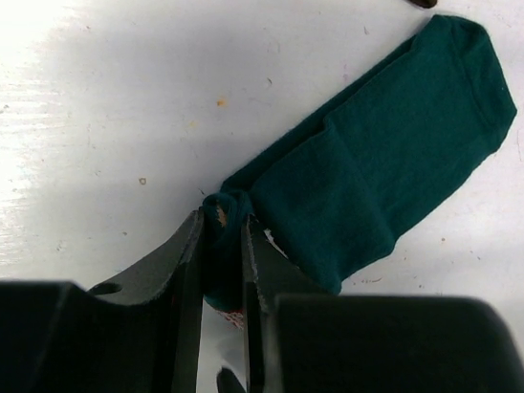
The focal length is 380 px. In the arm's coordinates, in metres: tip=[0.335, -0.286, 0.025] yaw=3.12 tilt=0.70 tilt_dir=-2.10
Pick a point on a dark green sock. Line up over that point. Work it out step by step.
Dark green sock: pixel (374, 160)
Where the gripper would land: (225, 220)
Offset right in the image ≈ 0.078 m
Offset up in the image ≈ 0.017 m
Image right, in the arm's axes = (cos(yaw), sin(yaw)) = (cos(3.12), sin(3.12)) = (-1.000, 0.022)
Image up, in the arm's axes = (-sin(yaw), cos(yaw)) = (-0.022, -1.000)
Move = offset right · image right + offset up · image up = 0.078 · (-1.000, 0.022) + 0.017 · (-0.022, -1.000) = (-0.078, -0.015) m
Goal = tip + move = (0.335, -0.286) + (-0.078, -0.015) = (0.257, -0.301) m
Distance to move = √((-0.078)² + (-0.015)²) = 0.079 m
Lined up already (within 0.02 m)? 0.079 ≥ 0.02, so no
